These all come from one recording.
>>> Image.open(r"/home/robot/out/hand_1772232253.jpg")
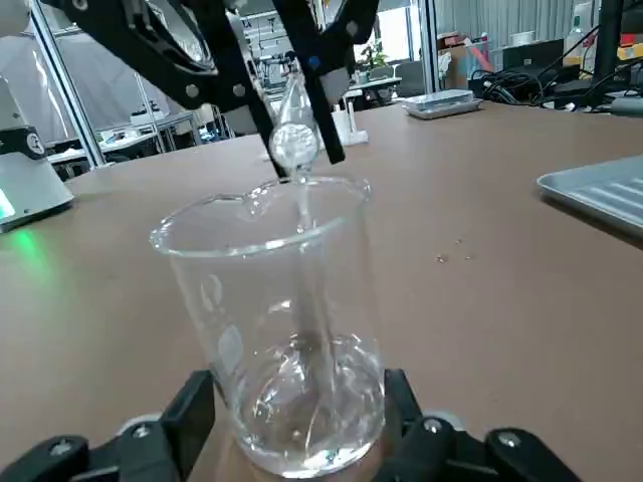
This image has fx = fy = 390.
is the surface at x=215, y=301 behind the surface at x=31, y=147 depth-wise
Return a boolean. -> false
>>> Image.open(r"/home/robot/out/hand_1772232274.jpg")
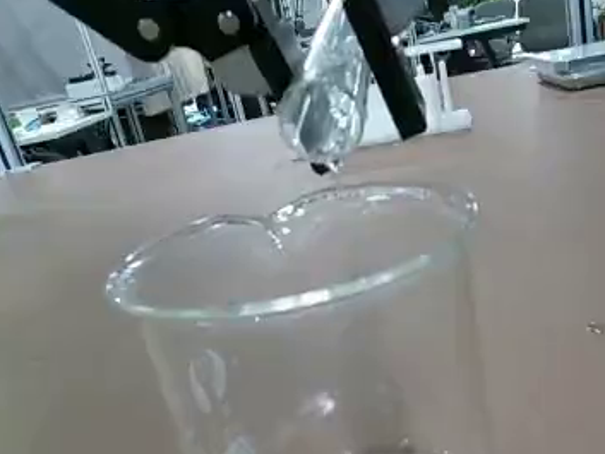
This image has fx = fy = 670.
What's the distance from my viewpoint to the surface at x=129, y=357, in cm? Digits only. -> 35.8
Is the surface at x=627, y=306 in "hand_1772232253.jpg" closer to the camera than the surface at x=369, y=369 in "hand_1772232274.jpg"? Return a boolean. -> false
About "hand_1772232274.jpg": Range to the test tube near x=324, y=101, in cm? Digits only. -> 24.9
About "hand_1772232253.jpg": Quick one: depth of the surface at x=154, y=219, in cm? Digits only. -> 54.2
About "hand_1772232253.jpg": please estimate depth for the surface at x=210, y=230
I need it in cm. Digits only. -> 15.1
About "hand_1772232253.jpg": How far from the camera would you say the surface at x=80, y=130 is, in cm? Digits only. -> 124.0
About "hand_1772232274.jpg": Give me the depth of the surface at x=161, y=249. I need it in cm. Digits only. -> 15.0
